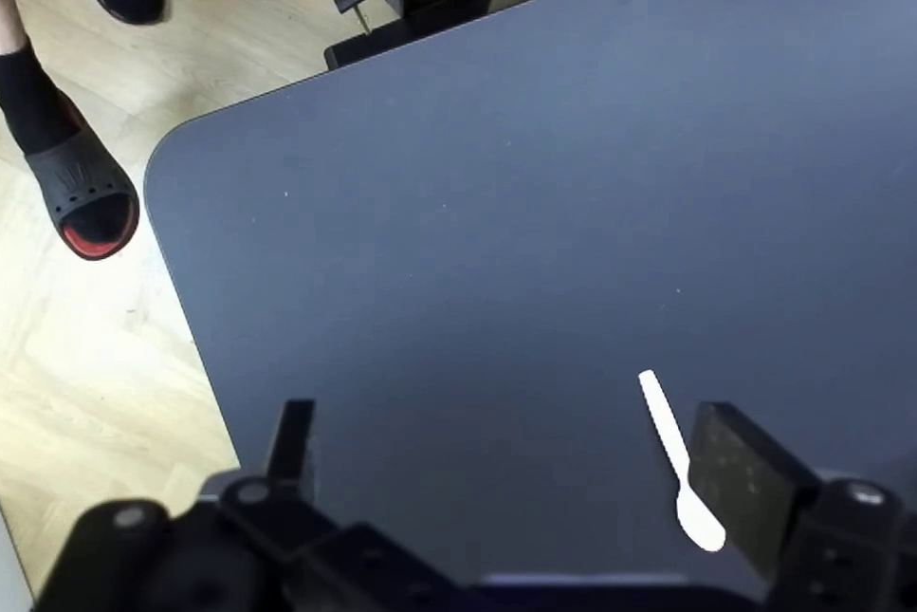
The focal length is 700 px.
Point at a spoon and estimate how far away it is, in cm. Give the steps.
Position in the image: (674, 446)
Edge pixels: (640, 386), (713, 552)
Size in the image = √((713 − 640)² + (552 − 386)²) = 181 px
Physical size ≈ 14.5 cm
Depth = focal length × physical size ÷ size in the image = 700 × 14.5 ÷ 181 = 56.1 cm
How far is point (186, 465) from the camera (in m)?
1.379
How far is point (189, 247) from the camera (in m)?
0.521
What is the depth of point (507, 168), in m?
0.493
